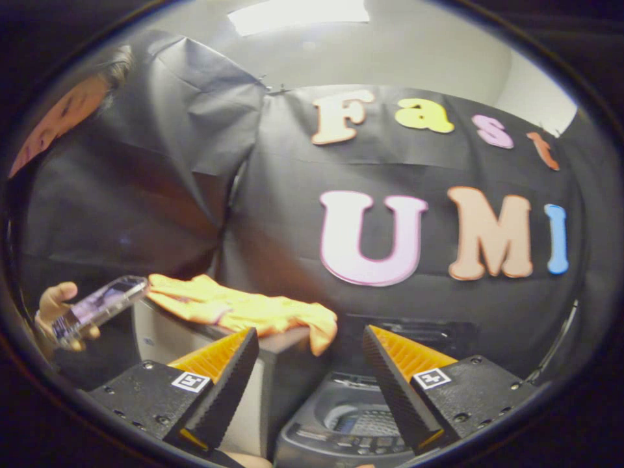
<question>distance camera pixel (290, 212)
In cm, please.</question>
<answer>59.8</answer>
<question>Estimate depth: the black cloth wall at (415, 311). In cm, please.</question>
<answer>43.2</answer>
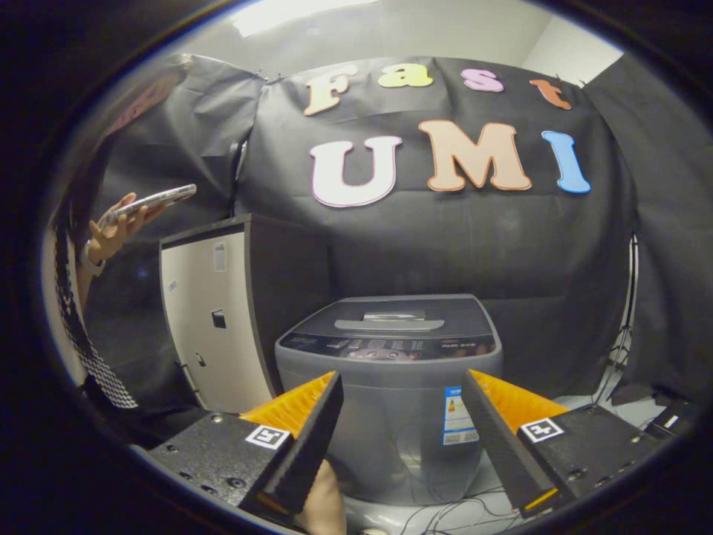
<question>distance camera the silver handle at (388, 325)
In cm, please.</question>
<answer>42.5</answer>
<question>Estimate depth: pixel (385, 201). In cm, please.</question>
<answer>65.6</answer>
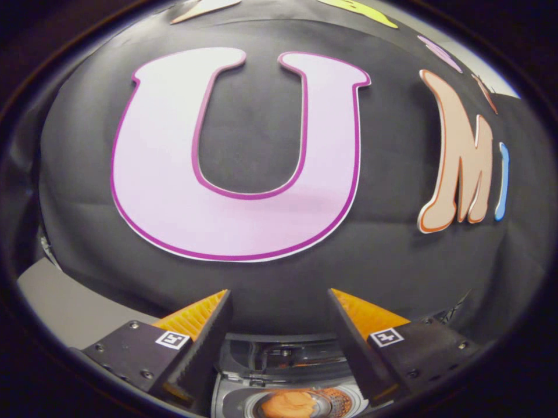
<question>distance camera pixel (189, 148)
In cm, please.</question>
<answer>15.1</answer>
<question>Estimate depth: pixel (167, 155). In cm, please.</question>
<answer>14.8</answer>
